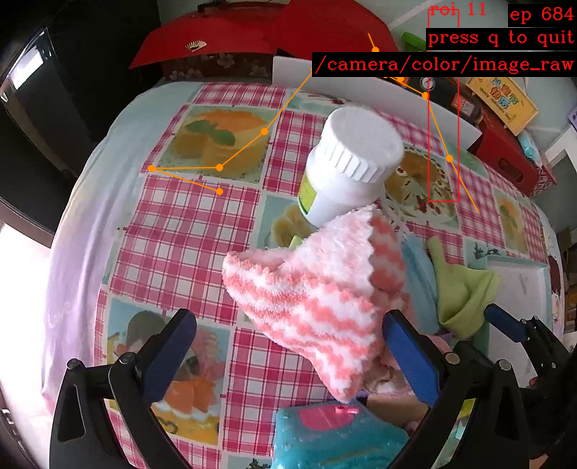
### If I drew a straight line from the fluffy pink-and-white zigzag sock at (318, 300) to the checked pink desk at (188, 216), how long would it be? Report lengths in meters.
Estimated: 0.137 m.

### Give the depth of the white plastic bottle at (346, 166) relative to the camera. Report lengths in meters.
It's about 0.111 m away.

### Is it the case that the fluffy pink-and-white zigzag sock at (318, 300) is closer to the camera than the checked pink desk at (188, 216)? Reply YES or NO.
YES.

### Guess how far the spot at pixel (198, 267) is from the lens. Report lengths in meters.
0.171 m from the camera.

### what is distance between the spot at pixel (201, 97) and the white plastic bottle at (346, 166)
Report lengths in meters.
My estimate is 0.251 m.

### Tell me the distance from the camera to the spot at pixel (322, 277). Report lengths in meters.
It's roughly 0.115 m from the lens.

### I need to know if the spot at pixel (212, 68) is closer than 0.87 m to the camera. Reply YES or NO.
YES.

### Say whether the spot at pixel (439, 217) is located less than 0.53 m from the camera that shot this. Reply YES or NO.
YES.

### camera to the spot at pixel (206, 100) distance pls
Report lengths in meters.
Estimated at 0.231 m.

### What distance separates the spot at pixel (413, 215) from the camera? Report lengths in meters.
Its depth is about 0.210 m.

